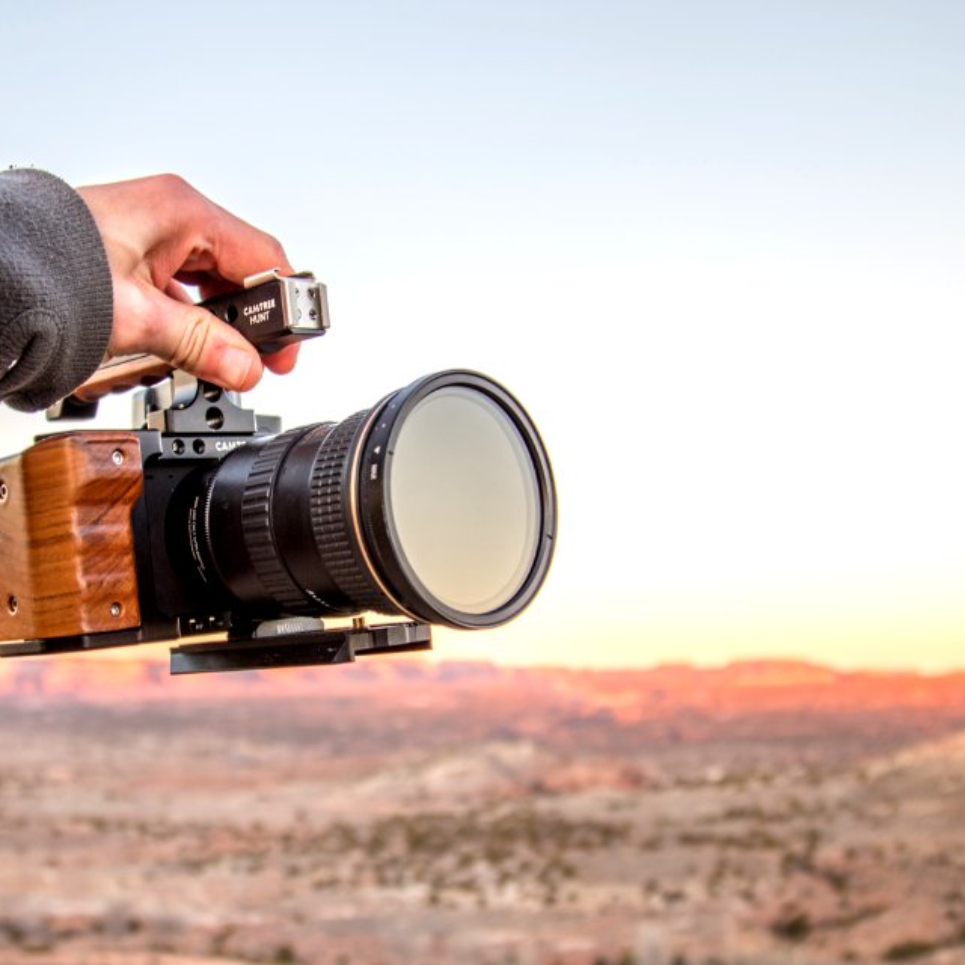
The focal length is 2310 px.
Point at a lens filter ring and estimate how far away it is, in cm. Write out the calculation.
Position in the image: (454, 499)
Opposite edges: (433, 376), (478, 626)
Size in the image = sqrt((478 - 433)^2 + (626 - 376)^2) = 254 px
True size: about 9.0 cm
Depth = focal length * true size / size in the image = 2310 * 9.0 / 254 = 81.9 cm
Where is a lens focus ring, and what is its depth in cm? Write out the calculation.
Position in the image: (340, 517)
Opposite edges: (330, 431), (355, 605)
Size in the image = sqrt((355 - 330)^2 + (605 - 431)^2) = 176 px
True size: about 6.2 cm
Depth = focal length * true size / size in the image = 2310 * 6.2 / 176 = 81.4 cm
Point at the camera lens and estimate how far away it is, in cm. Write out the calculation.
Position in the image: (388, 510)
Opposite edges: (186, 540), (551, 489)
Size in the image = sqrt((551 - 186)^2 + (540 - 489)^2) = 369 px
True size: about 13.1 cm
Depth = focal length * true size / size in the image = 2310 * 13.1 / 369 = 82.0 cm
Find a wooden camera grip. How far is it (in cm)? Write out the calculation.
Position in the image: (64, 536)
Opposite edges: (45, 638), (80, 431)
Size in the image = sqrt((80 - 45)^2 + (638 - 431)^2) = 210 px
True size: about 7.5 cm
Depth = focal length * true size / size in the image = 2310 * 7.5 / 210 = 82.5 cm
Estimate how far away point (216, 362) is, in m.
0.782
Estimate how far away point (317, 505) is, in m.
0.822
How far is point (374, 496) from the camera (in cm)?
79.2
